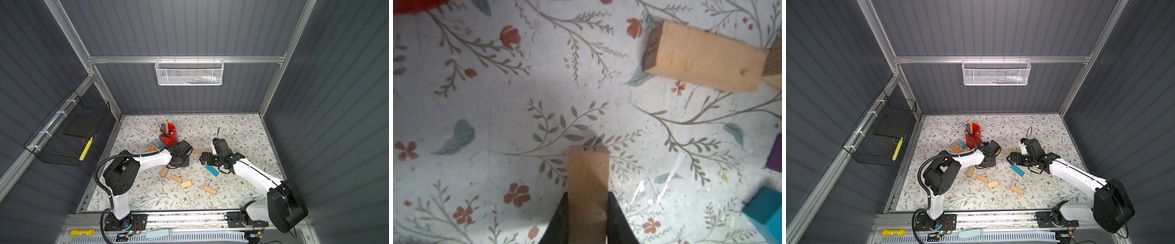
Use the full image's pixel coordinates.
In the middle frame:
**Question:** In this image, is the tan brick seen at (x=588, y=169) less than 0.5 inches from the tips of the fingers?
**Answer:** no

